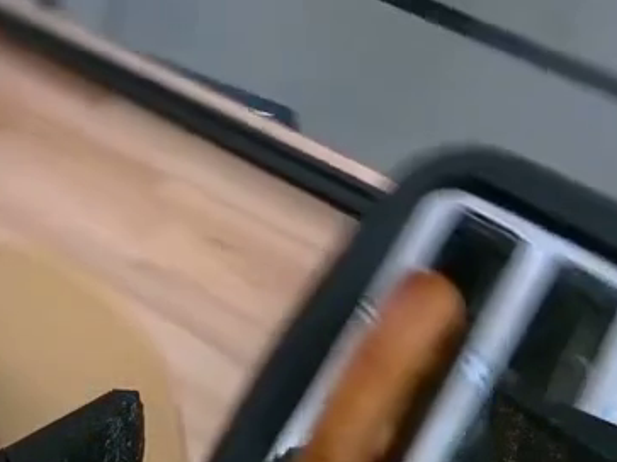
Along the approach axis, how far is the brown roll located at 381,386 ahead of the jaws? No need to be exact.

approximately 7 cm

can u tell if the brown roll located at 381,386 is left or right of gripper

right

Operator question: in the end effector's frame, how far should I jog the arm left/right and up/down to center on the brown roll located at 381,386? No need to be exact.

right by 3 cm, down by 4 cm

